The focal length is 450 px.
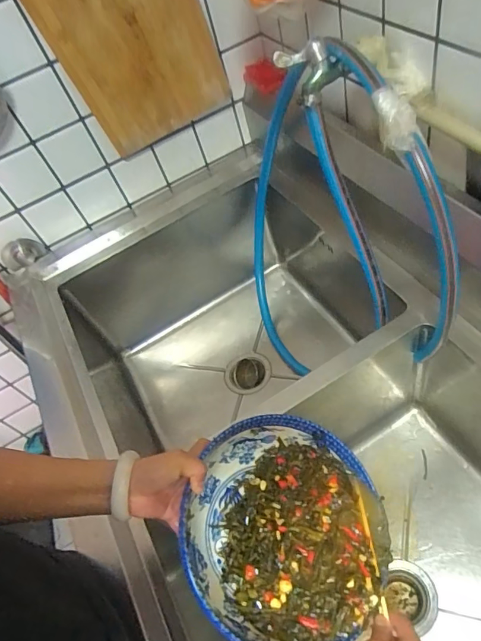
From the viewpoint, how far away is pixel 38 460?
0.452 meters

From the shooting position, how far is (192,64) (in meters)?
0.876

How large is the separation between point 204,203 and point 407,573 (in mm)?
832

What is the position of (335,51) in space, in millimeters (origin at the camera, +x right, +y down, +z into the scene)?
(123, -342, 575)

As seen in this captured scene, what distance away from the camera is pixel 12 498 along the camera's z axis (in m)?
0.430

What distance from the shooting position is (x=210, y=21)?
868 mm

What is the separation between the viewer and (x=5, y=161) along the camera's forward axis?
33.91 inches

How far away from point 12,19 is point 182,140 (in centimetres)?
35.3

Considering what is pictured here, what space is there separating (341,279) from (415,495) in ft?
1.682

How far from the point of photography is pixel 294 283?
115.3cm

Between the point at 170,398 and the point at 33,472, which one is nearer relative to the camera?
the point at 33,472

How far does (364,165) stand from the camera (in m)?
0.707

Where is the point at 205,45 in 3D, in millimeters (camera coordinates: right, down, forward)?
(-63, -519, 869)

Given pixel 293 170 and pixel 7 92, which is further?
pixel 293 170

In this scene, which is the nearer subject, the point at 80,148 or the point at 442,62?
the point at 442,62

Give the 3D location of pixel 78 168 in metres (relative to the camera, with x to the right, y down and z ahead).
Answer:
(-0.320, -0.302, 0.922)

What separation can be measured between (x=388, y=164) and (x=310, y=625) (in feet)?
2.044

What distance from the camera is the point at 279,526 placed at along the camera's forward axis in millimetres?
518

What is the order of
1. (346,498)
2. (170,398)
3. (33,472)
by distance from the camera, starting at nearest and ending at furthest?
(33,472) < (346,498) < (170,398)

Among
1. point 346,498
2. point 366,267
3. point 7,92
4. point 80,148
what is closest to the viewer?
point 346,498

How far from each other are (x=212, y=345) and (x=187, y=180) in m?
0.394

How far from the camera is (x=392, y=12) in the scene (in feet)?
1.882

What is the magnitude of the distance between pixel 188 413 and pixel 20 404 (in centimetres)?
51.8
